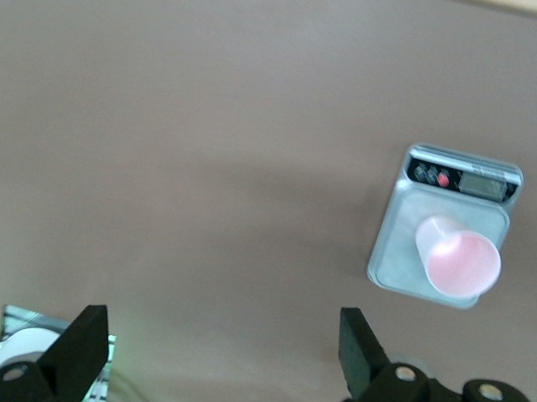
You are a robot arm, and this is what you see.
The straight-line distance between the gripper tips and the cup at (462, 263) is 0.345 m.
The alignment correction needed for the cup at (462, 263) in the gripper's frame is 0.235 m right and 0.062 m down.
